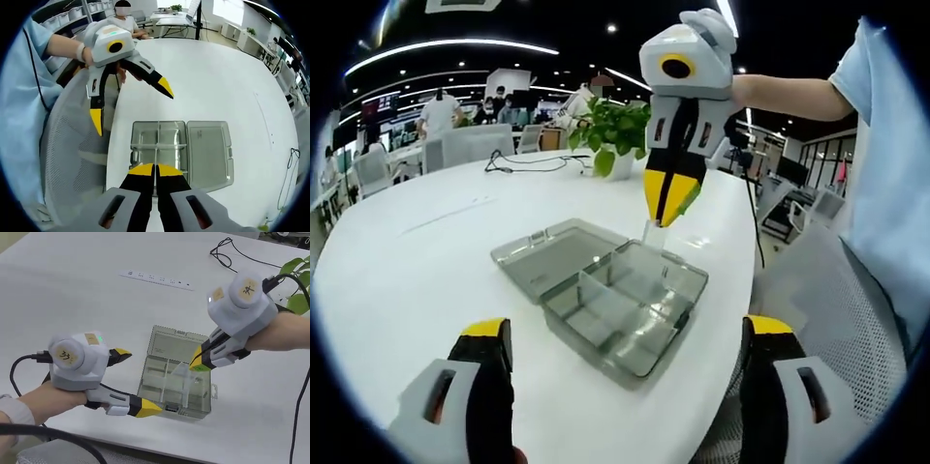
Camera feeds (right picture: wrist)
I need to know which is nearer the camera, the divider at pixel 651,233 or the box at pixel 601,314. The divider is nearer.
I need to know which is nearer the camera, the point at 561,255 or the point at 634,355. The point at 634,355 is nearer.
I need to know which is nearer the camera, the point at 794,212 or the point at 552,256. The point at 552,256 is nearer.
